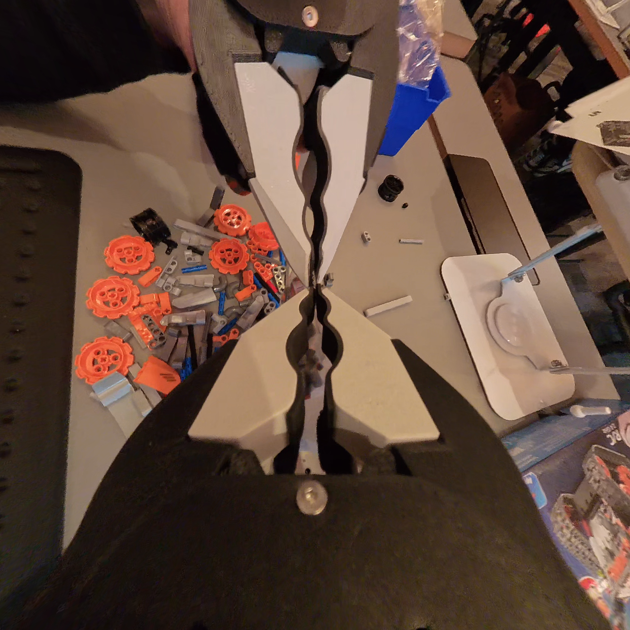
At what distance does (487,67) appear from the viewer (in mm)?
2149

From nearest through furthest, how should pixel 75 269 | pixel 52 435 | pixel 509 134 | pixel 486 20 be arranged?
pixel 52 435
pixel 75 269
pixel 509 134
pixel 486 20

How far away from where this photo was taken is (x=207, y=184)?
1.011 feet

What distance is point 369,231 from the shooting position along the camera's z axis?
35.8 cm

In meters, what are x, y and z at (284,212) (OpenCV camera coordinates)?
(-0.015, -0.051, 0.131)

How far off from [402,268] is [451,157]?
268mm

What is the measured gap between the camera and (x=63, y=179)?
24.8 cm

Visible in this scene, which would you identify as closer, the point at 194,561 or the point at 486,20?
the point at 194,561

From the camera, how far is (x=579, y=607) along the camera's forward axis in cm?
4.1

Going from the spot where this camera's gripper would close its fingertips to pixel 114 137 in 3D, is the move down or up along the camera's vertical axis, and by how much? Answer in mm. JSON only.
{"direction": "up", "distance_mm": 180}

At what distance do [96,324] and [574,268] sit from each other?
7.936 feet

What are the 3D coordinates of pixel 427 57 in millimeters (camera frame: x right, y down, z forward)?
(142, -327, 336)

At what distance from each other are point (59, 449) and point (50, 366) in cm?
6.3

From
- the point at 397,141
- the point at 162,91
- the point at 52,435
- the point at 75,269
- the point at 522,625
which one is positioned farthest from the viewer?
the point at 397,141

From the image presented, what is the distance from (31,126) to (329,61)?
1.110ft

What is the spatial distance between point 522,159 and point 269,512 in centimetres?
265.3

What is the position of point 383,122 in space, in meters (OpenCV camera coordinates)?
(0.034, -0.095, 0.131)

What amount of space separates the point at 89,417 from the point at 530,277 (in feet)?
1.933

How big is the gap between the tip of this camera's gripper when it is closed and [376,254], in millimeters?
223

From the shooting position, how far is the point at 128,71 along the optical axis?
0.180 meters

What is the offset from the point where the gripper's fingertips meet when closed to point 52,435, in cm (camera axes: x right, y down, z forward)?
(-19.5, 10.4, 4.3)

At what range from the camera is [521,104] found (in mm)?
1703

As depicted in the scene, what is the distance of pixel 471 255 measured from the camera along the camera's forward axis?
1.298ft

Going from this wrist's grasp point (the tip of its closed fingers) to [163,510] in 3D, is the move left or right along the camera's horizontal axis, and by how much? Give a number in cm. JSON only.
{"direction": "left", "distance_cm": 2.8}

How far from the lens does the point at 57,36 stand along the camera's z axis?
16.4cm

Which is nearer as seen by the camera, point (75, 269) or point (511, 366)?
point (75, 269)

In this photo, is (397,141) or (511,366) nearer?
(511,366)
